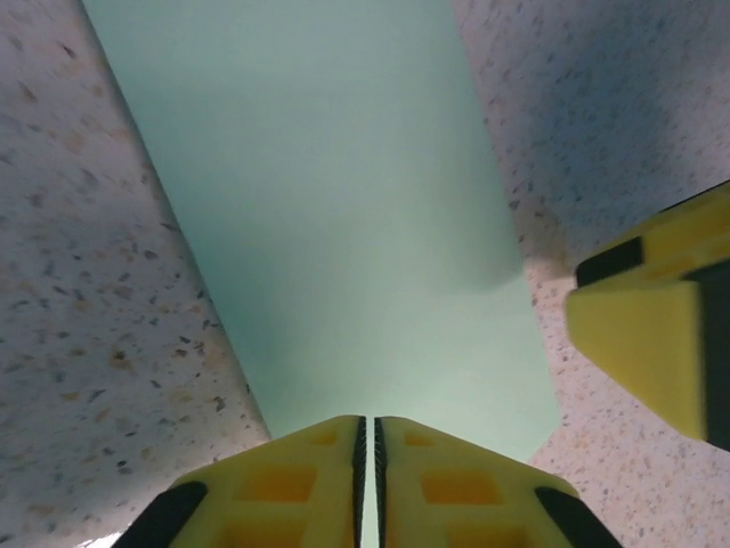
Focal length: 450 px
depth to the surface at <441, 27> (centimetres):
13.4
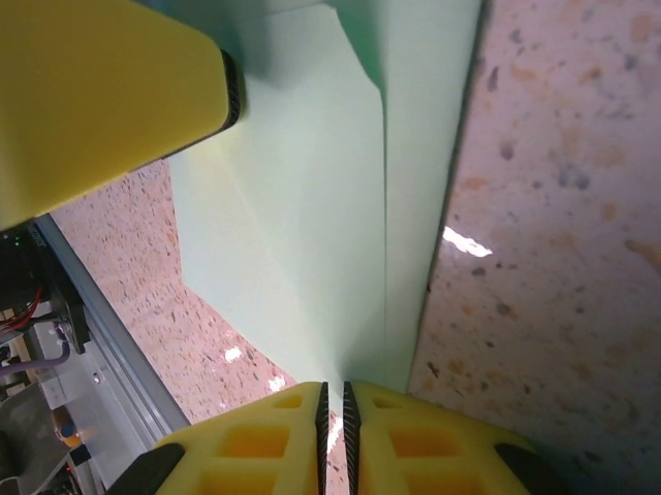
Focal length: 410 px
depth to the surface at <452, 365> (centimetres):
7.0
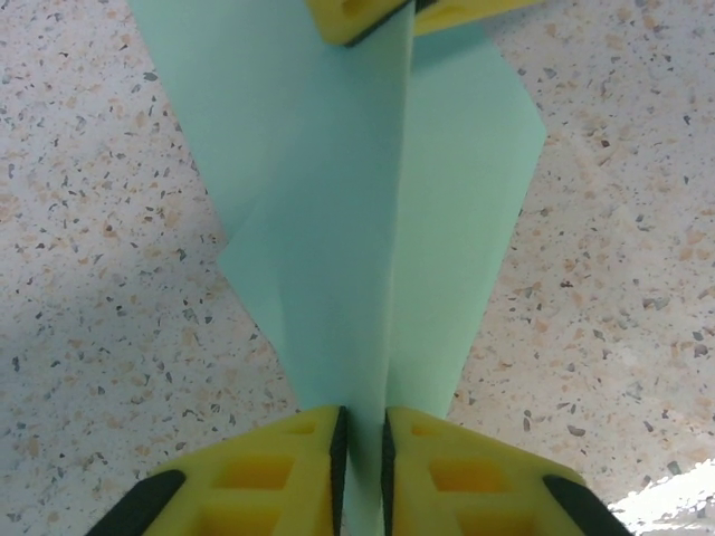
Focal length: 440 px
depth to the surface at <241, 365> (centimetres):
11.9
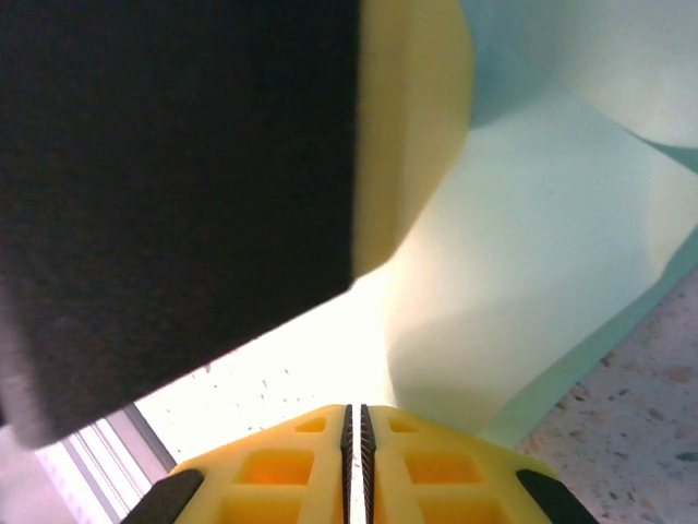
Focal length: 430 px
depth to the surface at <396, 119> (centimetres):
4.1
